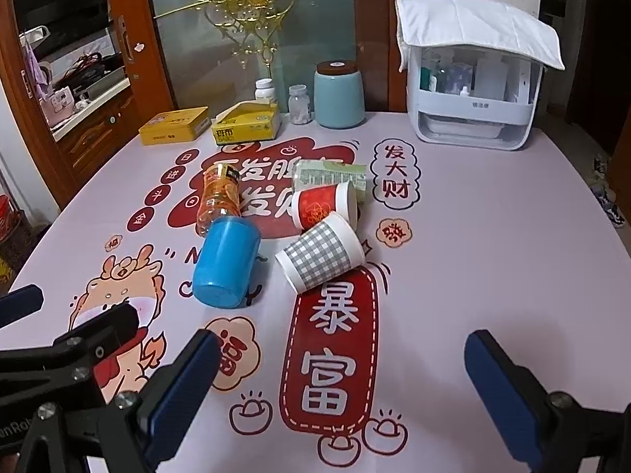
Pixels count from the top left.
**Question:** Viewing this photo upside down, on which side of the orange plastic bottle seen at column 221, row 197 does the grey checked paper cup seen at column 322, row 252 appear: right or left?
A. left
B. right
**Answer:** A.

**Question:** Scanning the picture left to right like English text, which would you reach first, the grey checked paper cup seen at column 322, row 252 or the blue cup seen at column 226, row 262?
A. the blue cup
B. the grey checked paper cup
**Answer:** A.

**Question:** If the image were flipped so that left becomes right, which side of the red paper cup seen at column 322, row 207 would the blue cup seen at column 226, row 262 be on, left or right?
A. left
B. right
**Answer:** B.

